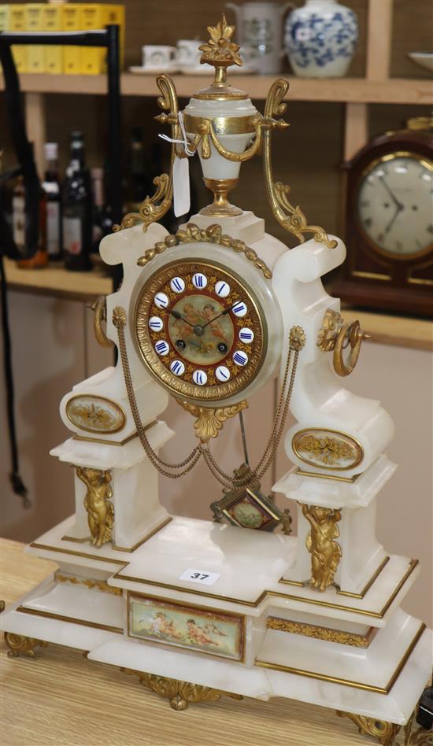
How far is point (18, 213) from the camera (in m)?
2.986
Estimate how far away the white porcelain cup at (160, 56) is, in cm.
289.8
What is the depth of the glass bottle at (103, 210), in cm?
299.8
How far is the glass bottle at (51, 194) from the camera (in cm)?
300.8
